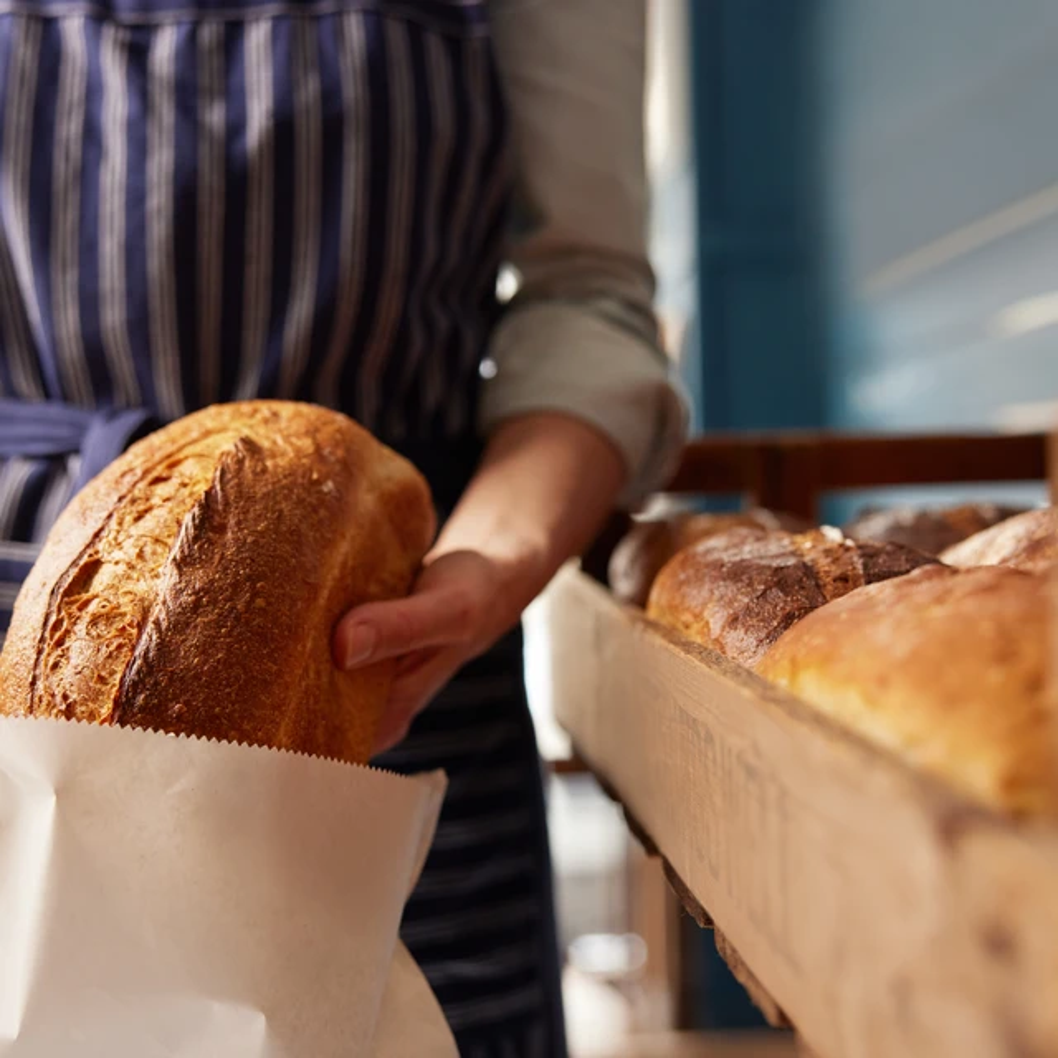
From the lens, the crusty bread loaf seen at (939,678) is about 1.15 m away.
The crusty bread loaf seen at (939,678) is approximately 0.17 m in width.
